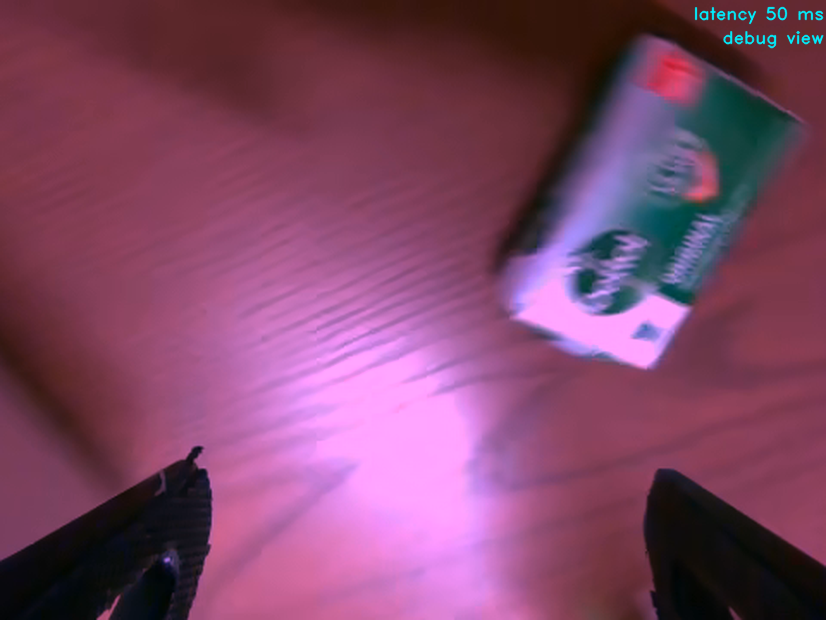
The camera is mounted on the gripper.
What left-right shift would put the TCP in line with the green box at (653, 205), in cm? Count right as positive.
6.7
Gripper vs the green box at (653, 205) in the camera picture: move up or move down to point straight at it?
up
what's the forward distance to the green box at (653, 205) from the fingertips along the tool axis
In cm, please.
8.8
